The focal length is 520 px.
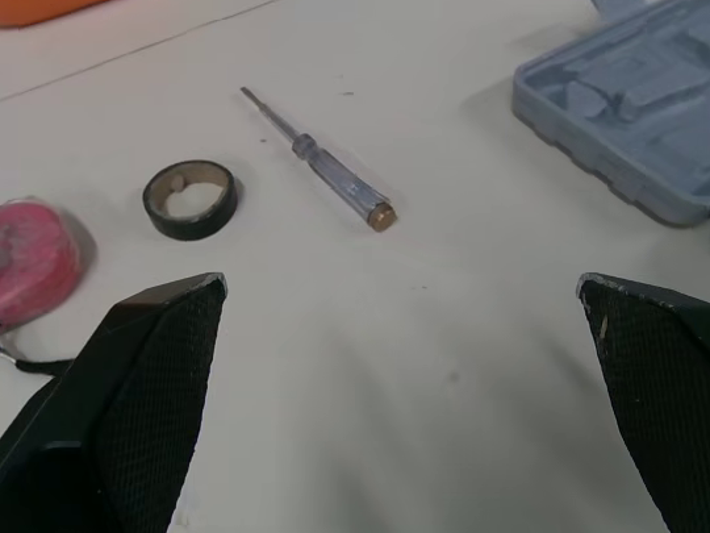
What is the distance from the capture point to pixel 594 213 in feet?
0.763

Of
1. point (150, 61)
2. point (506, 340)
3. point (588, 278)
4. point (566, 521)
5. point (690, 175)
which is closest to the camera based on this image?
point (588, 278)

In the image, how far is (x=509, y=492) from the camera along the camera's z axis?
0.540 feet

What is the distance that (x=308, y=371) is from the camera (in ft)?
0.639

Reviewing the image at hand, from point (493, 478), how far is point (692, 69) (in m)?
0.257

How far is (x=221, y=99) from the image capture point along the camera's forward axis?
0.302 meters

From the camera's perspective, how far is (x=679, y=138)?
0.250m

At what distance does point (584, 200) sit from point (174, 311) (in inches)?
8.37

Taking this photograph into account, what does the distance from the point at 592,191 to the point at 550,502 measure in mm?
145

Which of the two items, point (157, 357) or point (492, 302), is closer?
point (157, 357)

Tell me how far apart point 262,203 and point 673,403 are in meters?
0.205

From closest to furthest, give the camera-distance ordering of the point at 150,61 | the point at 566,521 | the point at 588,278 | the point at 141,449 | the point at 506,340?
the point at 141,449
the point at 588,278
the point at 566,521
the point at 506,340
the point at 150,61

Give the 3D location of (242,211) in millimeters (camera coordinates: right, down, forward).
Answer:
(-54, -27, 248)

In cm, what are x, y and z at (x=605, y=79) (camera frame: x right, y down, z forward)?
(13.9, -10.4, 27.9)

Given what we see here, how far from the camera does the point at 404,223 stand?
0.238 meters

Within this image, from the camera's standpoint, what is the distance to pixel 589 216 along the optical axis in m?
0.232

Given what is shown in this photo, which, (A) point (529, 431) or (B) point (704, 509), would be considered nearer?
(B) point (704, 509)

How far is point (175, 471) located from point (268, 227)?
0.565 feet

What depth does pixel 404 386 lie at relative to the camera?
19.1 cm

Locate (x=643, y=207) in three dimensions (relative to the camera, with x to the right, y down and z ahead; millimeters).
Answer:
(133, -27, 234)

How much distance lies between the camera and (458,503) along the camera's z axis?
0.540ft

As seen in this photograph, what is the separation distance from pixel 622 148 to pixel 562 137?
2.9 centimetres

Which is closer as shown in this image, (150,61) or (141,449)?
(141,449)
